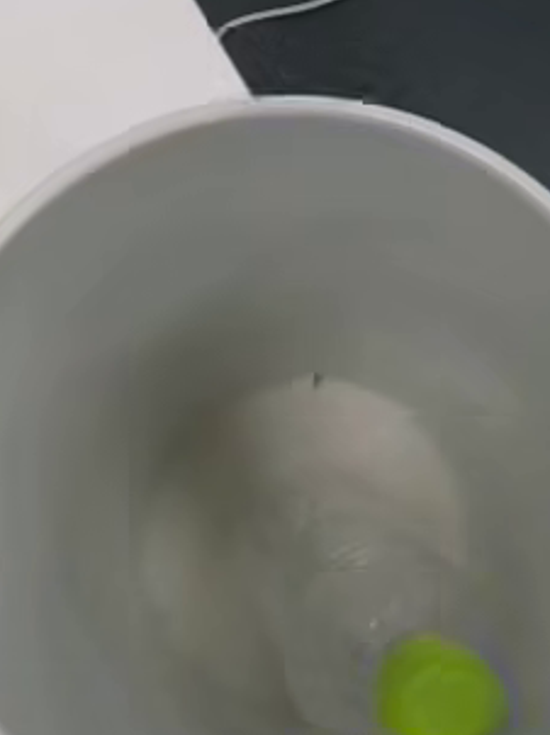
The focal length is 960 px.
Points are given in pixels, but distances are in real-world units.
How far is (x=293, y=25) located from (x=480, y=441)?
113.6cm

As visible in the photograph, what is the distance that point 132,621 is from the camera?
423 mm

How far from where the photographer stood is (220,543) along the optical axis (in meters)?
0.467

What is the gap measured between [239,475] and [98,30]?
0.286 metres

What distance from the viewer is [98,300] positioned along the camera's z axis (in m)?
0.338

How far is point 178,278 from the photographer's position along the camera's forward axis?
359 mm

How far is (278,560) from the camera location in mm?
464

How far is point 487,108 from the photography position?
1346mm

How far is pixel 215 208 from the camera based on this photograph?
1.057 feet

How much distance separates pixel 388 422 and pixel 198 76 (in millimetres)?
232

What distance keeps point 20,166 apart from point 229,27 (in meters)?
0.968

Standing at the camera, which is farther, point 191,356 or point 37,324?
point 191,356

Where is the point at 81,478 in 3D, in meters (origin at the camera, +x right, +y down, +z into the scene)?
(-0.078, 0.044, 0.389)

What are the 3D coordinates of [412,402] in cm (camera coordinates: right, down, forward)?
(6.5, 1.6, 46.5)

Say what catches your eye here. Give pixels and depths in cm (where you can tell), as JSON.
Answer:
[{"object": "plastic bottle", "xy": [393, 653]}, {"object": "gray bin", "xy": [281, 505], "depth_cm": 47.2}]

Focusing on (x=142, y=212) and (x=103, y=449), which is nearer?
(x=142, y=212)

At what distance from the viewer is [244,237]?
345mm

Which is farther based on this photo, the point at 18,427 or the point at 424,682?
the point at 18,427
